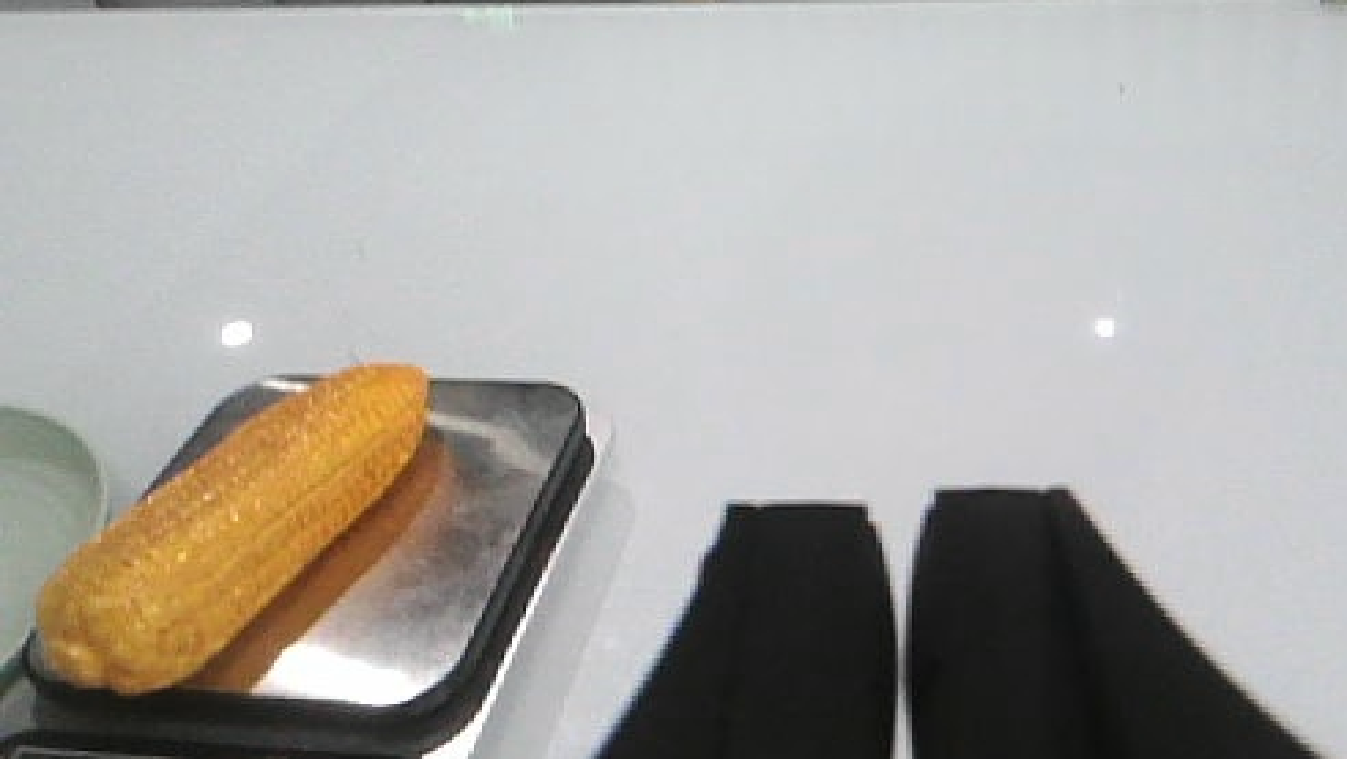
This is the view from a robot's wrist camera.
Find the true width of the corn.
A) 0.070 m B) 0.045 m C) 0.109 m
B)
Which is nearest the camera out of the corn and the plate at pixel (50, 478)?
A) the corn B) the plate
A)
